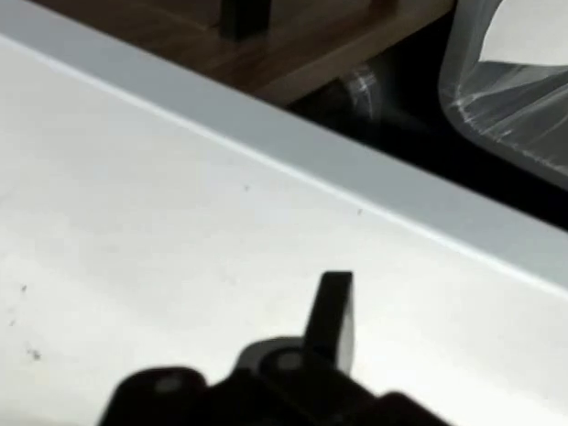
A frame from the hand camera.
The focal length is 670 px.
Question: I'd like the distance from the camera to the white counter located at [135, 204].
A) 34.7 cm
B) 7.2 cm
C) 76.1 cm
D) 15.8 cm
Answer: A

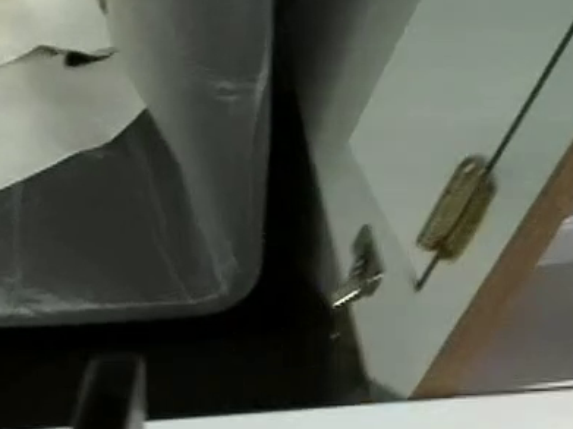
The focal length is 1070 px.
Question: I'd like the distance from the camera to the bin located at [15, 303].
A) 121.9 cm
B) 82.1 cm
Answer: B

